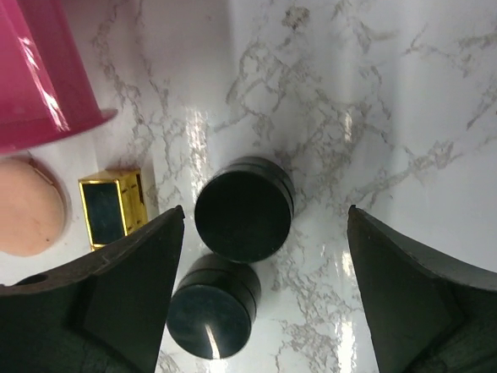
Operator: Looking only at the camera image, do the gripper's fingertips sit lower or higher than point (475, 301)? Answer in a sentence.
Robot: The gripper's fingertips are higher in the camera image.
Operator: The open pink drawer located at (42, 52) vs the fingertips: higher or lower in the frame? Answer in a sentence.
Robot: The open pink drawer located at (42, 52) is higher in the frame.
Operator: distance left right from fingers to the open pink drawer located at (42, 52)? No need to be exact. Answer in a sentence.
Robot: The lateral shift required before the jaws line up with the open pink drawer located at (42, 52) is 2 in left.
